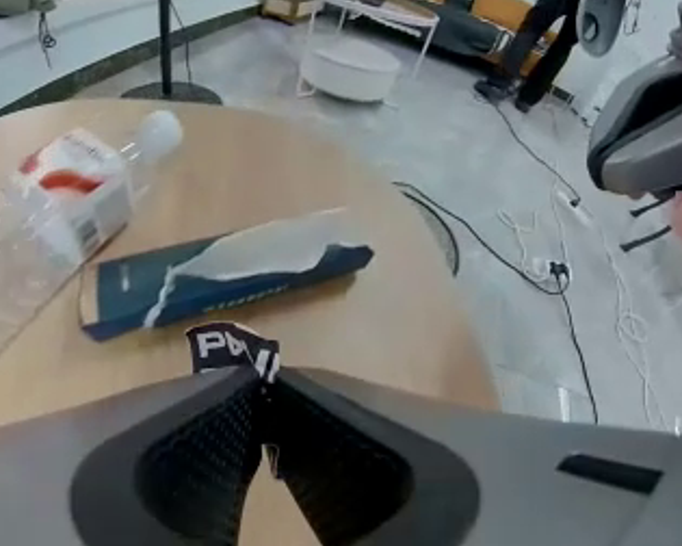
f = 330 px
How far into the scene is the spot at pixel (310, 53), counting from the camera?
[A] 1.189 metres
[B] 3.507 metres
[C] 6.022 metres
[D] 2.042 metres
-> A
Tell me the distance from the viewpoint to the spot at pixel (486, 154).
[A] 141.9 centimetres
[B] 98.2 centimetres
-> A
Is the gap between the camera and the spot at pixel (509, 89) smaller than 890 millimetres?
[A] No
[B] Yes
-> A
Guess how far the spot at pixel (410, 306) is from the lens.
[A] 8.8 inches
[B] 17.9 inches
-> A
